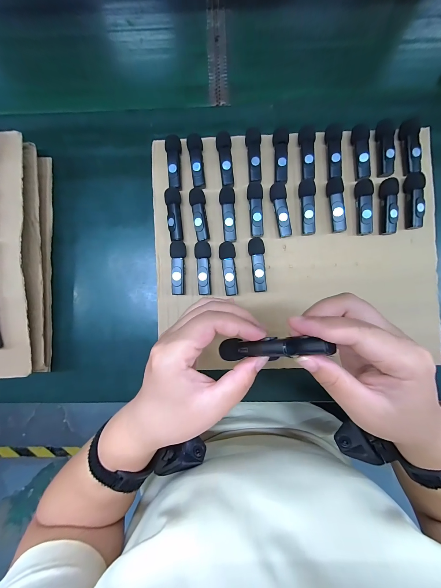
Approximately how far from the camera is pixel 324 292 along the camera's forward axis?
0.921 feet

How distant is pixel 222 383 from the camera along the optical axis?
165mm

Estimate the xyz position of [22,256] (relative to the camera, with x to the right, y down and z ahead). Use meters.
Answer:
(-0.238, -0.045, 0.276)

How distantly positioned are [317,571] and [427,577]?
72mm

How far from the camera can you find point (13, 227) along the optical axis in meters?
0.273

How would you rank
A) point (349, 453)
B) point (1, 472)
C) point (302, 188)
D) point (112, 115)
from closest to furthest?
1. point (349, 453)
2. point (302, 188)
3. point (112, 115)
4. point (1, 472)

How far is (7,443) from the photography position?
38.85 inches

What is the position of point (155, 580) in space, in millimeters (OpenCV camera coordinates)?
(-42, 188, 150)

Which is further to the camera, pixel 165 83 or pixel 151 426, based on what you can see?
pixel 165 83

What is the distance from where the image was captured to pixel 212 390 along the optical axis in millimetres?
162

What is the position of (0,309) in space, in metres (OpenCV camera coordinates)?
(-0.267, 0.018, 0.278)

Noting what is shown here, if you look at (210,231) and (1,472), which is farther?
(1,472)

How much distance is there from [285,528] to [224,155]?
367 millimetres

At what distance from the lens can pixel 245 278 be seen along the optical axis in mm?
290

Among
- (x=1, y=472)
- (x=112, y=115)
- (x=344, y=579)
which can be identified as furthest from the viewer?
(x=1, y=472)

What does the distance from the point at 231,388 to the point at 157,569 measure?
0.129 m

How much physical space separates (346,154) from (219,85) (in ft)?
0.680

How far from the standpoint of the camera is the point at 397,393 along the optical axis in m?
0.146

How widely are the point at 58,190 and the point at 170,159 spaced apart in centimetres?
16.9

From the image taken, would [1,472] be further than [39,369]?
Yes

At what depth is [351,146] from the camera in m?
0.282

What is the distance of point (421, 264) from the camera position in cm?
28.1

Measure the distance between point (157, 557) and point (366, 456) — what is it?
0.638 ft
